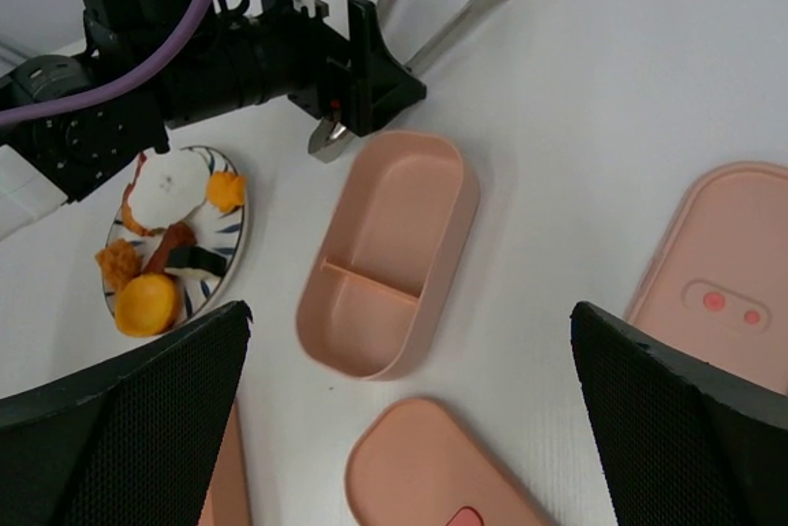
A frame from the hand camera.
Quick one: is the food at x=148, y=299 leftward of the tool tip? -> yes
The salmon-pink red-spotted plastic lid at x=747, y=279, left of the hand or right of it? -> right
